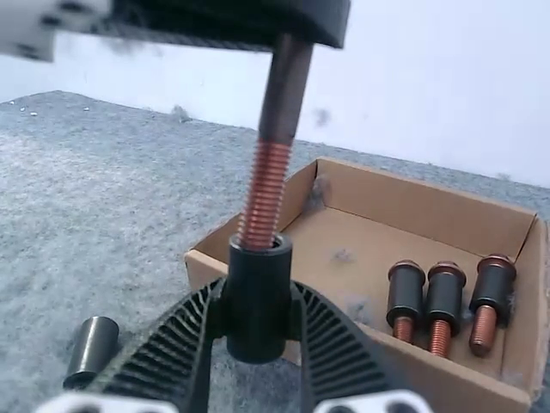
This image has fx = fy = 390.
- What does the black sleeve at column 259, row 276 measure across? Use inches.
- 0.8 in
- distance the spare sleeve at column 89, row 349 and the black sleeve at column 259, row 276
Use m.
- 0.120 m
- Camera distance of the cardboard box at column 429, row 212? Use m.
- 0.267 m
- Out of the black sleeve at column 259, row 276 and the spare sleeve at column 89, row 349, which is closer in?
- the black sleeve
